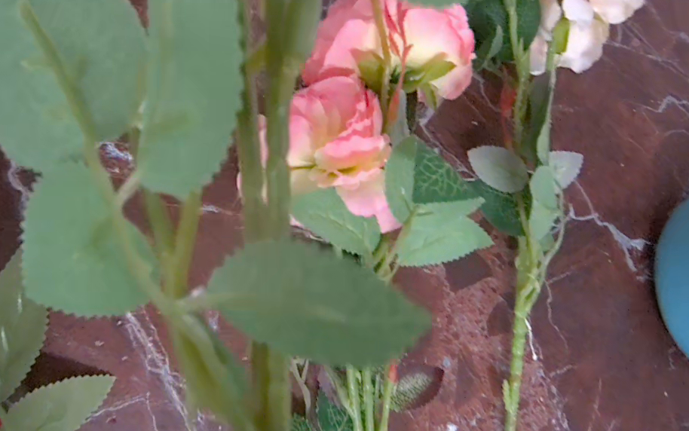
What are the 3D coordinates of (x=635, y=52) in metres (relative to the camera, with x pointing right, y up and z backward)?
(0.173, 0.094, -0.329)

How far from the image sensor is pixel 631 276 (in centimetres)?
31.6

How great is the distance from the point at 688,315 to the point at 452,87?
0.177 metres

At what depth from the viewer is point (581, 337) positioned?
0.984 ft

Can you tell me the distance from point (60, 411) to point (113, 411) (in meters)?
0.022

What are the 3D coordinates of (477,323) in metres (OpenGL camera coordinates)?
(0.066, -0.051, -0.277)

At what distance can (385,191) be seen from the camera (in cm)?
20.1

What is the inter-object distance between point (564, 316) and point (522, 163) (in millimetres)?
88

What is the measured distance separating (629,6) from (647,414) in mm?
207

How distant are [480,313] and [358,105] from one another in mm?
133

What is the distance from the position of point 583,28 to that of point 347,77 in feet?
0.462

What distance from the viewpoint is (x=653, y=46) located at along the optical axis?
0.335 meters

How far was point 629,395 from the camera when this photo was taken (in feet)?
1.015

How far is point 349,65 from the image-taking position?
8.22 inches

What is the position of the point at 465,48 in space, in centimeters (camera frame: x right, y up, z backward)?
(4.8, 6.5, -21.5)

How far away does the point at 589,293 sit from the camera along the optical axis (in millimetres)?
304

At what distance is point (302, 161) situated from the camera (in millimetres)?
200

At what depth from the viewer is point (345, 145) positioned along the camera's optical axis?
190mm
